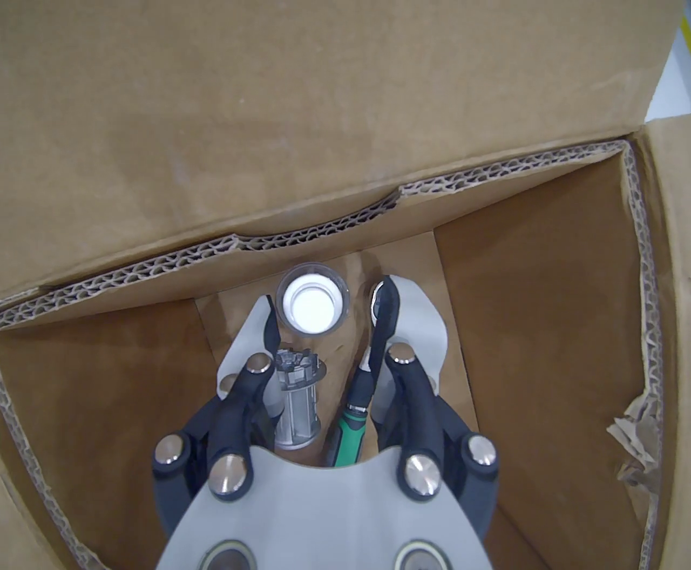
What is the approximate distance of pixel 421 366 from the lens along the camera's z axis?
83 mm

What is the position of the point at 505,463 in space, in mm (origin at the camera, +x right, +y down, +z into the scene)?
(140, 152, 217)

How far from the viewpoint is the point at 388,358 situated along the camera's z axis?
0.084 meters

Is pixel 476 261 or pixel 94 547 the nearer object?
pixel 94 547

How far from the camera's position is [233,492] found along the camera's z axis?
56mm

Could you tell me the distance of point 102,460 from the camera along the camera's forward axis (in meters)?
0.108

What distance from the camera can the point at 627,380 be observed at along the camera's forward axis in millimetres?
102

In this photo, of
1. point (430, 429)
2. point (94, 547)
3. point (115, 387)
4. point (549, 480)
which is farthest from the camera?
point (549, 480)

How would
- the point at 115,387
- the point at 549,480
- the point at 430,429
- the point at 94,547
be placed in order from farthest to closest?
the point at 549,480 → the point at 115,387 → the point at 94,547 → the point at 430,429

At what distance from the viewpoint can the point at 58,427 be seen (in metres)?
0.093

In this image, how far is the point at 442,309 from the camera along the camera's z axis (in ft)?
0.793

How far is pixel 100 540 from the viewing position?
9.3 cm

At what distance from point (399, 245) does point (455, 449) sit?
0.607ft

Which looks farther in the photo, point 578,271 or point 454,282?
point 454,282

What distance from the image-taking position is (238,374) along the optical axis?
0.295 ft

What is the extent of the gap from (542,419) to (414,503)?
0.155m

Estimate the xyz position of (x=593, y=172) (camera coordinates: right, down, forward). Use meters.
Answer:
(0.100, -0.045, 0.096)

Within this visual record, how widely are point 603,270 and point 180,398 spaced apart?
24.5 centimetres

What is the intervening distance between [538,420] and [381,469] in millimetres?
162

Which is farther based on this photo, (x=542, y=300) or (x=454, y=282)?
(x=454, y=282)

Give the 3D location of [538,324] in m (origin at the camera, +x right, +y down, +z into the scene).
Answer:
(0.113, 0.022, 0.146)

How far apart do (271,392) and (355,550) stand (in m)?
0.050
